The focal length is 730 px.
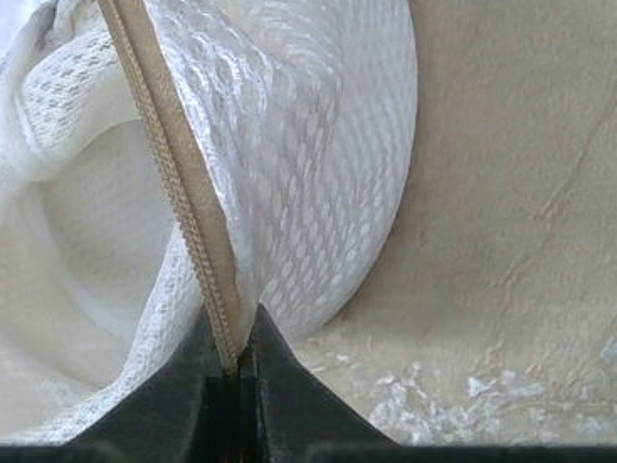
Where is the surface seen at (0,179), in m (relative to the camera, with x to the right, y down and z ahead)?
(-0.084, -0.014, 0.192)

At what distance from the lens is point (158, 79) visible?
0.120 meters

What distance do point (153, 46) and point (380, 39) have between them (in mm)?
76

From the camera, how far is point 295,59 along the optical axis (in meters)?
0.151

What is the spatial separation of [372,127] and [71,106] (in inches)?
2.92

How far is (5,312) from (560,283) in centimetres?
15.5

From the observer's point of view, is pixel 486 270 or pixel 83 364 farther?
pixel 83 364

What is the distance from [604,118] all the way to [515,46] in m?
0.028

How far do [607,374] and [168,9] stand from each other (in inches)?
5.24

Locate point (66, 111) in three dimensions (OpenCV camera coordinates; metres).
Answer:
(-0.060, -0.030, 0.176)

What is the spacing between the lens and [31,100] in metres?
0.178

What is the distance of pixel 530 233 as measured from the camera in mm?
187

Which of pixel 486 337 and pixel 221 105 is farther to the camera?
pixel 486 337

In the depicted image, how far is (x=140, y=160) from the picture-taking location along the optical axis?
213 mm

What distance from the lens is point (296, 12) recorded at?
6.19 inches

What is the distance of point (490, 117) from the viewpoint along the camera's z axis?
18.8cm

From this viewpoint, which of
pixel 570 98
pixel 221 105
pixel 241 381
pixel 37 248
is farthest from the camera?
pixel 37 248

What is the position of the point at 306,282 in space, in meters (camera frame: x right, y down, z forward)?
(-0.001, 0.012, 0.174)

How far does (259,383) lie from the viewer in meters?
0.099

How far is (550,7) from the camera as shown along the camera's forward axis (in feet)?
0.586

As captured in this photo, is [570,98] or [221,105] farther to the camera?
[570,98]

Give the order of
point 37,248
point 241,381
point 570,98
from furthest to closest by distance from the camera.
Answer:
point 37,248, point 570,98, point 241,381

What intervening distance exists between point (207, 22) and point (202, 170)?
3.4cm
